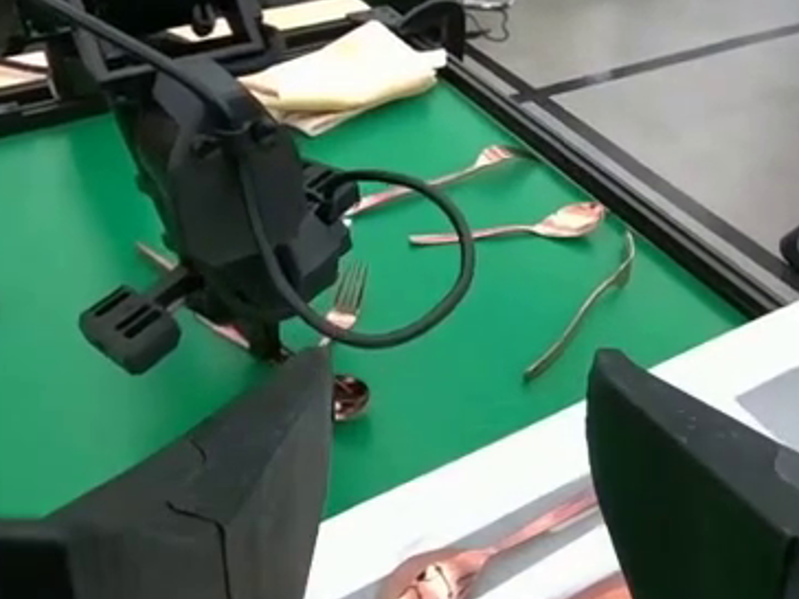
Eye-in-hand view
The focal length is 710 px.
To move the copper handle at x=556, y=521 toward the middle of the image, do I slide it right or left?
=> Left.
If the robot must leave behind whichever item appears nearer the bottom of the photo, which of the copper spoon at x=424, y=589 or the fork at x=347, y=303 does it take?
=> The fork.
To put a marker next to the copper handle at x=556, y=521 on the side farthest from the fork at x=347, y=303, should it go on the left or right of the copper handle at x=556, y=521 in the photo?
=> Right.
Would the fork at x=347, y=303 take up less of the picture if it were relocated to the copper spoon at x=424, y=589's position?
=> No.
